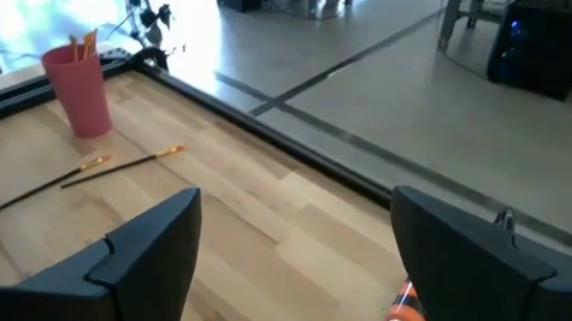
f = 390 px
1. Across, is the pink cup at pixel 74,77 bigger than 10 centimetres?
nope
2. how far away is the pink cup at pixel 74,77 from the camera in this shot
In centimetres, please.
54.8
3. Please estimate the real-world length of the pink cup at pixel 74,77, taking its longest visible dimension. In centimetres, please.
14.1
